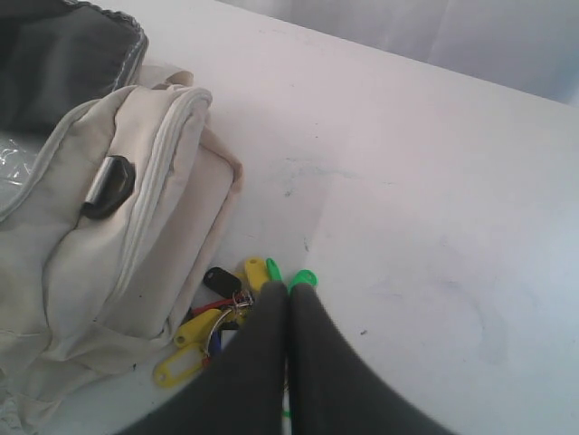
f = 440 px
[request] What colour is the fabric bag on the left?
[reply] The bag is beige.
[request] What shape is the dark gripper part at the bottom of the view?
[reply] Tapered, narrowing to a thin upright tip
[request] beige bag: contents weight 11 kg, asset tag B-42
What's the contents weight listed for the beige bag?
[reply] The contents weight is listed as 11 kg.
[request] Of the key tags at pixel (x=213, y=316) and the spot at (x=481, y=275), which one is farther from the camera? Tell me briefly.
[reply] The spot at (x=481, y=275), it's more distant.
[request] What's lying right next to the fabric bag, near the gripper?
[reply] A bunch of keys with coloured tags is next to the bag.
